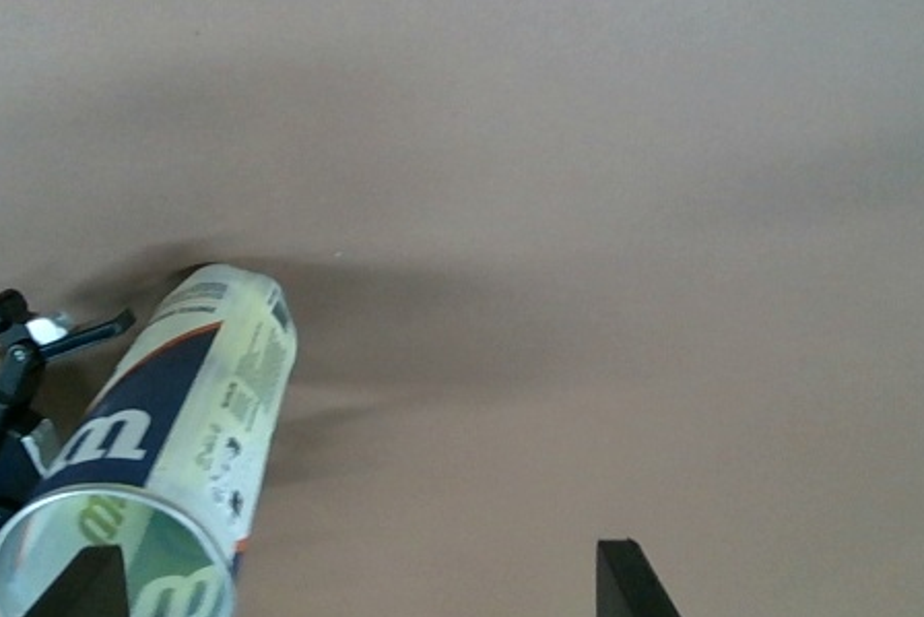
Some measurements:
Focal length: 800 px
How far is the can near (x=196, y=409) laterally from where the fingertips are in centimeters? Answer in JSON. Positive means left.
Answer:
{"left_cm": 6.7}
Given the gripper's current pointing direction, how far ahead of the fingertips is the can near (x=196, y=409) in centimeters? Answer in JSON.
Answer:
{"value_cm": 12.4}
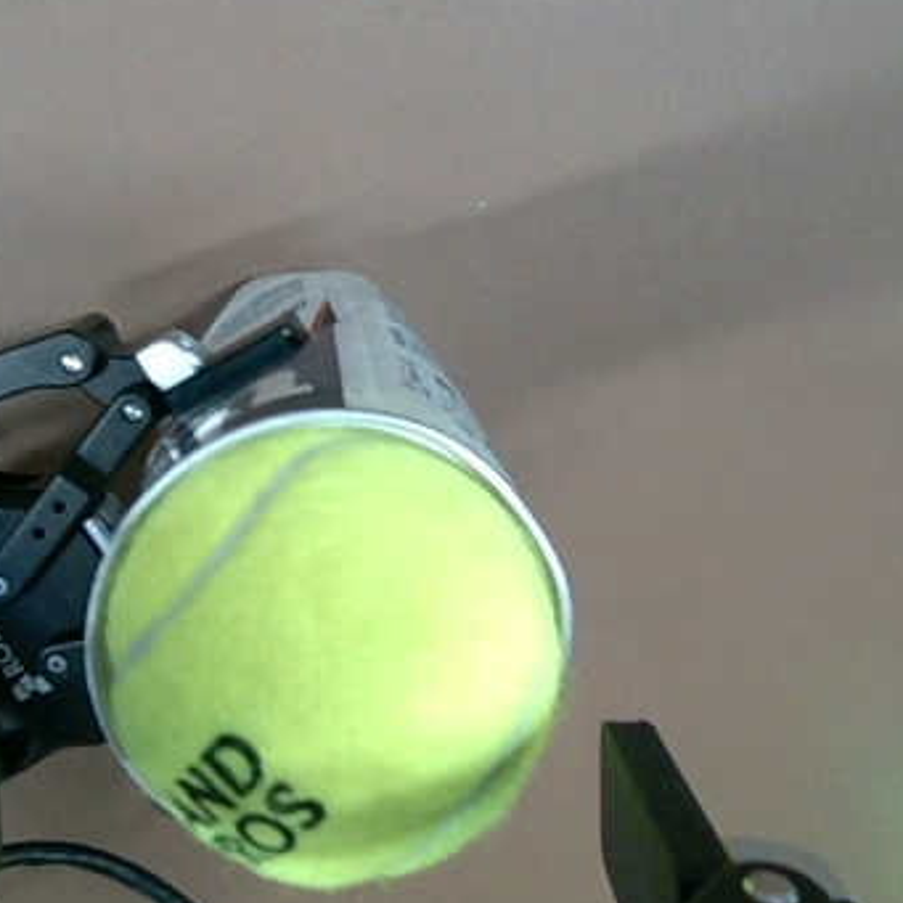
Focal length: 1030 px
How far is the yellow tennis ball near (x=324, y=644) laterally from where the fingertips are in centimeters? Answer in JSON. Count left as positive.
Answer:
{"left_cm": -0.4}
